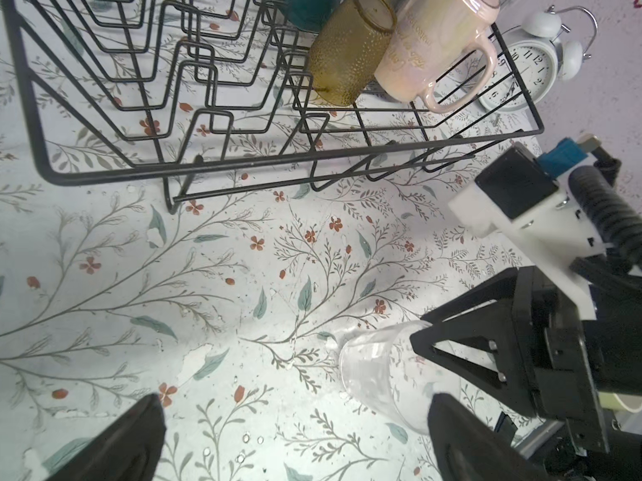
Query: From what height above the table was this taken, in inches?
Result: 9.4 in
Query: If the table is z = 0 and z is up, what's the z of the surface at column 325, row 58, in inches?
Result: 1.9 in
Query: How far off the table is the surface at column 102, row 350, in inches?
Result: 0.0 in
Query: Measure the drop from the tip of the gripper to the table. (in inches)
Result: 5.6 in
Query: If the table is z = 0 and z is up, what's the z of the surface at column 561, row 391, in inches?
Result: 5.8 in
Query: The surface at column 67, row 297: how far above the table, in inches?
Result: 0.0 in
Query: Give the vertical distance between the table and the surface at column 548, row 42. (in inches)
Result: 3.9 in
